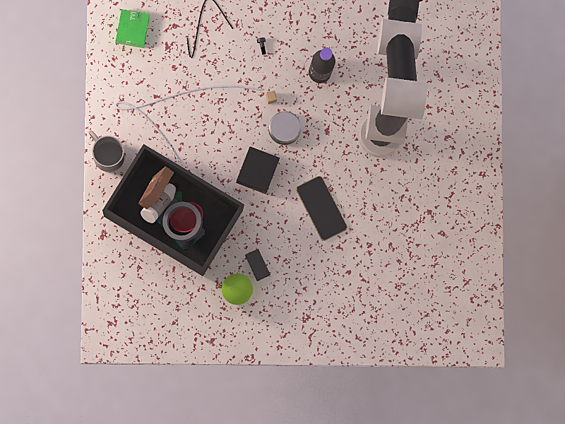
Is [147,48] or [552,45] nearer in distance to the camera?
[147,48]

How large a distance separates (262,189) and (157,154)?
293mm

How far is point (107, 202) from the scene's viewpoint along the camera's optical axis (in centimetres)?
517.1

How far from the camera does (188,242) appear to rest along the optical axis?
5234mm

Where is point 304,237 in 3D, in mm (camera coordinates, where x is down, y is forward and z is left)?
(65, 5307, -56)

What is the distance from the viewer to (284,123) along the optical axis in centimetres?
531.0

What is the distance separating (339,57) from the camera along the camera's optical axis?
5.378 meters

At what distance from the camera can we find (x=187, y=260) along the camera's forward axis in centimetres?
516.1

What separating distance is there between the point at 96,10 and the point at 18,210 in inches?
33.31

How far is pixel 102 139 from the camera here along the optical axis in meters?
5.249

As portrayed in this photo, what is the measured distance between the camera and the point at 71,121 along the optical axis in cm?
600.5

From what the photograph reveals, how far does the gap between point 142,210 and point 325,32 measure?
694mm

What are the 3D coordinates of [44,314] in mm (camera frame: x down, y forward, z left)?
(296, 5922, 692)

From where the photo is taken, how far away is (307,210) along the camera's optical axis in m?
5.309

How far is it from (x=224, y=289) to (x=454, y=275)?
0.604 metres

